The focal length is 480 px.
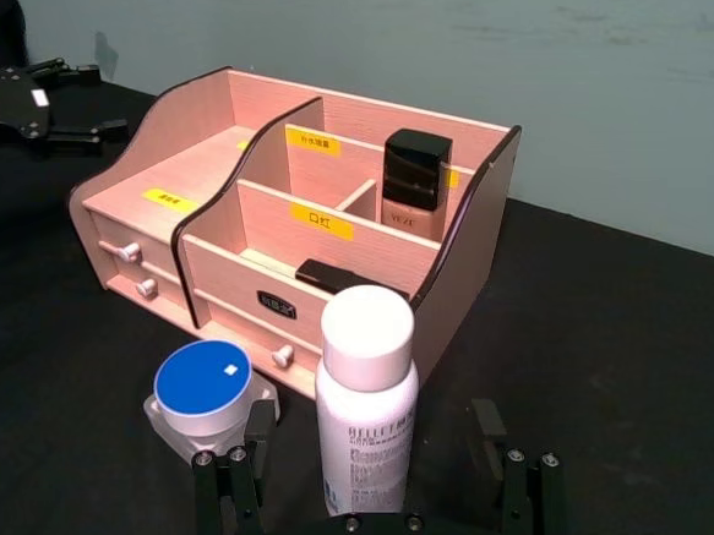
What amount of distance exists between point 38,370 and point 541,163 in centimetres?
48.3

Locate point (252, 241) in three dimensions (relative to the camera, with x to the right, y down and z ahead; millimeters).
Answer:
(-80, -20, 370)

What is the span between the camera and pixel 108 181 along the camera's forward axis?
0.38 meters

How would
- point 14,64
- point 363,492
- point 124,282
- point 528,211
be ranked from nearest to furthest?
point 363,492, point 124,282, point 528,211, point 14,64

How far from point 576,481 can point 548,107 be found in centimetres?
34.1

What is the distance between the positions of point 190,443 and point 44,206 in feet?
1.27

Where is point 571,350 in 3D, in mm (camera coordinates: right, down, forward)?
(156, 61, 352)

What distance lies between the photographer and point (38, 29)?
2.892 ft

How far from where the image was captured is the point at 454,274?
0.30 meters

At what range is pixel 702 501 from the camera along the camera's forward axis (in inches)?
10.61

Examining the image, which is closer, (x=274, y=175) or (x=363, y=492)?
(x=363, y=492)

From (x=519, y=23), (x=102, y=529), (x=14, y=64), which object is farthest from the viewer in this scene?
(x=14, y=64)

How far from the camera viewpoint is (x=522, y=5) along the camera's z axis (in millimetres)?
430

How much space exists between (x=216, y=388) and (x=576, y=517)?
0.21 metres

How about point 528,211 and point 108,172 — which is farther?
point 528,211

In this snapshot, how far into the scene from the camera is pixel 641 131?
1.419 ft

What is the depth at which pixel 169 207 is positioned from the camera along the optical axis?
0.35 m

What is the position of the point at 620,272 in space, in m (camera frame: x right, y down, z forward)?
(0.228, 0.004, 0.418)

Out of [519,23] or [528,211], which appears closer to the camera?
[519,23]

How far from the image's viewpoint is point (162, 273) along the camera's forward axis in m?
0.36

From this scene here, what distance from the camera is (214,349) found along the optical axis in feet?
0.93

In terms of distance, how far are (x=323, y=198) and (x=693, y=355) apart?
0.971 feet

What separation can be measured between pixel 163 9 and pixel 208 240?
51.7 cm
